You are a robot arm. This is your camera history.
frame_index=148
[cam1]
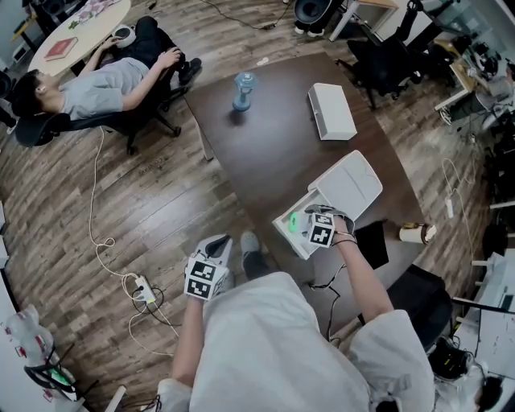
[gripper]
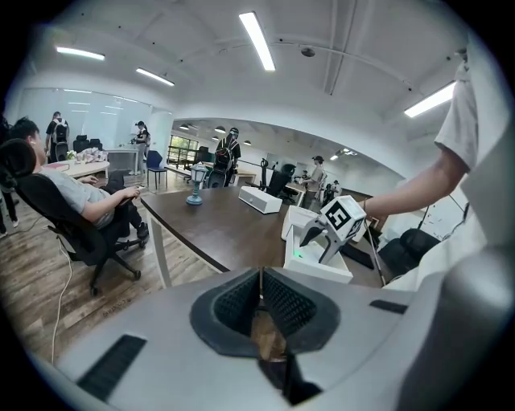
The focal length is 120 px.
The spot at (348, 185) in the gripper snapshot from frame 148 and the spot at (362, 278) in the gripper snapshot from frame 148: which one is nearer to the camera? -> The spot at (362, 278) in the gripper snapshot from frame 148, by the look of it.
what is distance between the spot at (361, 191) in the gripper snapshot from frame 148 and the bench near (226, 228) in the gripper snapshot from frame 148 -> That's roughly 527.6 centimetres.
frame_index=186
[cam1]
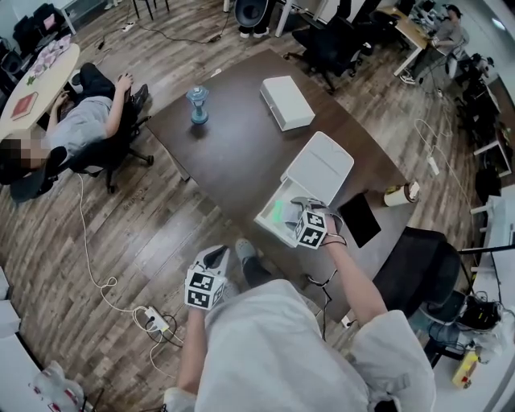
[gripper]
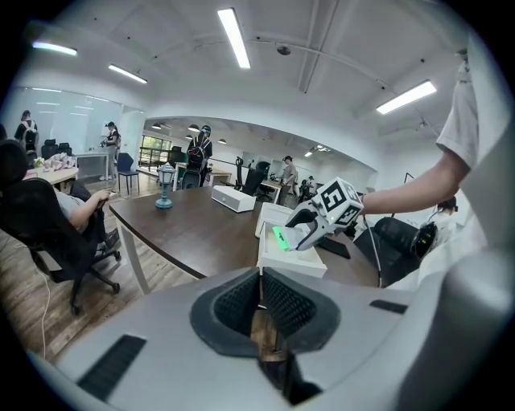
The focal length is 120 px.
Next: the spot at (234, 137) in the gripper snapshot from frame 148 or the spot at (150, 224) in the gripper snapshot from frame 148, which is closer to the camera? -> The spot at (150, 224) in the gripper snapshot from frame 148 is nearer.
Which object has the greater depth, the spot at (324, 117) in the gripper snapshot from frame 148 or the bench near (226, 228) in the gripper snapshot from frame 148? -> The spot at (324, 117) in the gripper snapshot from frame 148, I'd say.
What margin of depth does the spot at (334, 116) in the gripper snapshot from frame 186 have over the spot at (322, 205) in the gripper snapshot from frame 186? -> The spot at (334, 116) in the gripper snapshot from frame 186 sits 212.0 centimetres further back.
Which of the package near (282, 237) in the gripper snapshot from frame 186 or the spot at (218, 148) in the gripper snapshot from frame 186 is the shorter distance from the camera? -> That's the package near (282, 237) in the gripper snapshot from frame 186.
